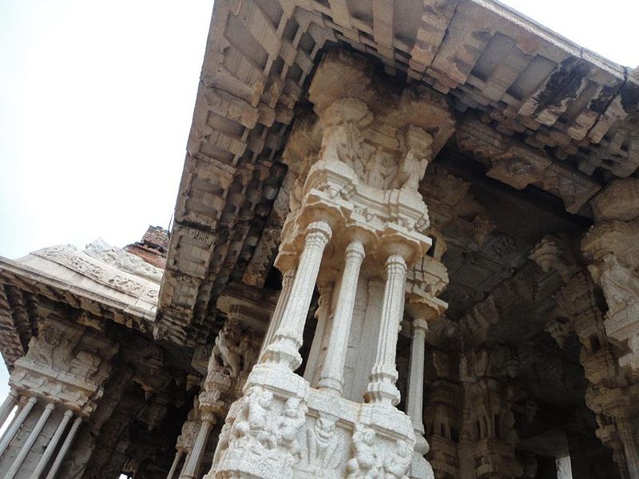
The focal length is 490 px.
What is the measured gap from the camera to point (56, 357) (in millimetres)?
9773

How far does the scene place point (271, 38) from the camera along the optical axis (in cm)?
419

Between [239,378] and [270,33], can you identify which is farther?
[239,378]

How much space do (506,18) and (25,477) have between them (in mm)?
10272

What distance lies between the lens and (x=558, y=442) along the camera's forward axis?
10.8m

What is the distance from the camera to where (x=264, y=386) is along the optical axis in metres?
2.84

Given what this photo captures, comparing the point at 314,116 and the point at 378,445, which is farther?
the point at 314,116

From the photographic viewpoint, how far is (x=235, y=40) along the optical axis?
4.25 metres

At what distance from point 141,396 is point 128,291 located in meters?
4.11

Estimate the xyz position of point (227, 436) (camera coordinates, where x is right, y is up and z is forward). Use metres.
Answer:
(-0.60, -1.28, 3.16)

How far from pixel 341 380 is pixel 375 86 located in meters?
2.83

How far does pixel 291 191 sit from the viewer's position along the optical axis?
4.99m

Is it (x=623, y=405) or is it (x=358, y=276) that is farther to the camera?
(x=623, y=405)

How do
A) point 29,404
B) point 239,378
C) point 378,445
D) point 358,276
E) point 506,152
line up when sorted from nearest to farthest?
1. point 378,445
2. point 358,276
3. point 506,152
4. point 239,378
5. point 29,404

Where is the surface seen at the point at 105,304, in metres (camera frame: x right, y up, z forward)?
(-4.12, -1.25, 9.36)

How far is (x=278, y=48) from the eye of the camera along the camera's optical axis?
13.9ft

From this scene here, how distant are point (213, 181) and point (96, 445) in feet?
26.6

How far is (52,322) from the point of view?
988 centimetres

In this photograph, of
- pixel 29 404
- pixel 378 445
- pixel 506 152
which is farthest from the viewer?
pixel 29 404

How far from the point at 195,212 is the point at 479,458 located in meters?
5.57

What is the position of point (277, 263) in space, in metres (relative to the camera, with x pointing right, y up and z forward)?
(-0.37, -0.21, 4.35)

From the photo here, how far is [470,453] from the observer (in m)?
7.57

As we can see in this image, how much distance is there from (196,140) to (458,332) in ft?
17.2
